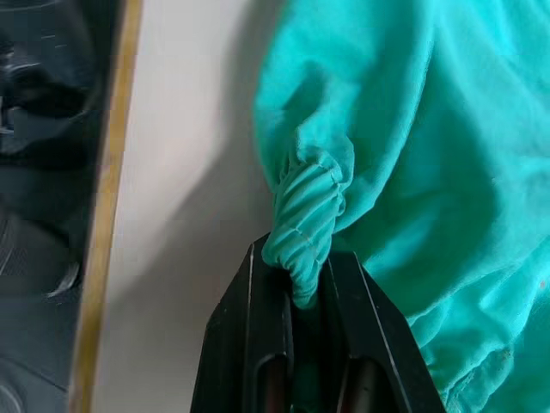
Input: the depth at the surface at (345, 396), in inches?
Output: about 2.4in
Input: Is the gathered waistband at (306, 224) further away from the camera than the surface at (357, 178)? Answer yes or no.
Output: no
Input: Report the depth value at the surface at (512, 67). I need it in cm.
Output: about 12.0cm
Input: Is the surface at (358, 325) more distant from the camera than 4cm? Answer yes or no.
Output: yes
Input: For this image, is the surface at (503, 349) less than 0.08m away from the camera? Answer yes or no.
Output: no
